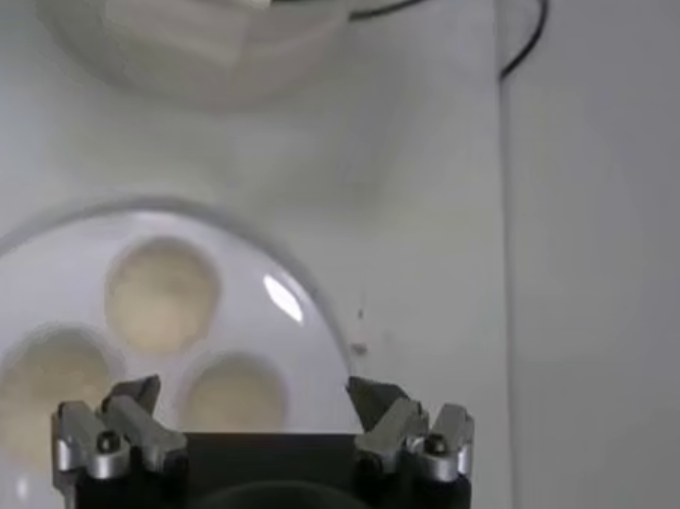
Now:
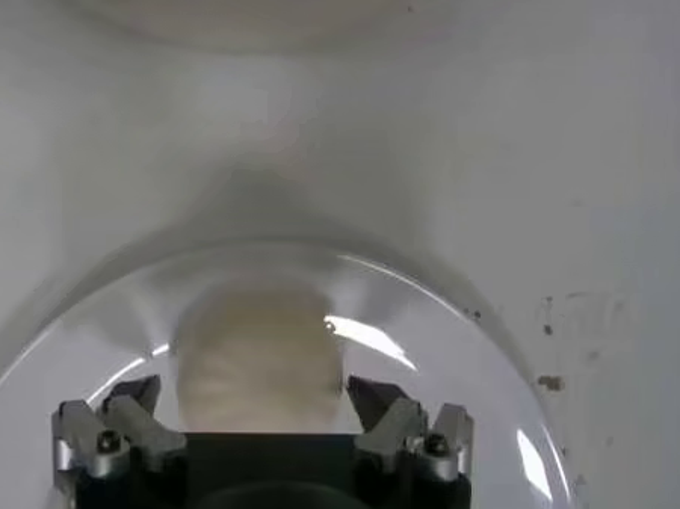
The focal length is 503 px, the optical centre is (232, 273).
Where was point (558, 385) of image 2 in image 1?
[362, 351]
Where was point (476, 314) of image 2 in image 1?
[312, 292]
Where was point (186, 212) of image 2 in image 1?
[130, 194]
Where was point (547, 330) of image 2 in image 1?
[360, 314]
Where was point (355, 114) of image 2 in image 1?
[250, 155]
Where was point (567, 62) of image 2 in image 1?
[390, 151]
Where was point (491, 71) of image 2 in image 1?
[341, 147]
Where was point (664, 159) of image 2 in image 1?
[446, 221]
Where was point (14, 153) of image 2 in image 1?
[23, 137]
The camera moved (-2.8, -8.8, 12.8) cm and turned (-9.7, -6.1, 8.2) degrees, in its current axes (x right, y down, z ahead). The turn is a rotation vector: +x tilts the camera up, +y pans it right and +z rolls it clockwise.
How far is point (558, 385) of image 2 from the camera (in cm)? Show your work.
Same point in image 1: (362, 351)
Lens distortion: small
Without the rotation = (362, 351) rotated by (9.7, 6.1, -8.2) degrees = (424, 243)
Parallax in y = 243 - 385 = -142 px
Pixels from centre = 243 - 273 = -30 px
Depth = (focal length * move down - pixels from centre * move ahead) / parallax = (503 * (-8.8) - (-30) * 12.8) / (-142) = (-4426.4 - (-384)) / (-142) = -4042.4 / (-142) = 28.5 cm
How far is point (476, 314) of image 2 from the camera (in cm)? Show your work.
Same point in image 1: (312, 292)
Lens distortion: small
Without the rotation = (312, 292) rotated by (9.7, 6.1, -8.2) degrees = (365, 190)
Parallax in y = 190 - 314 = -124 px
Pixels from centre = 190 - 273 = -83 px
Depth = (focal length * move down - pixels from centre * move ahead) / parallax = (503 * (-8.8) - (-83) * 12.8) / (-124) = (-4426.4 - (-1062.4)) / (-124) = -3364 / (-124) = 27.1 cm
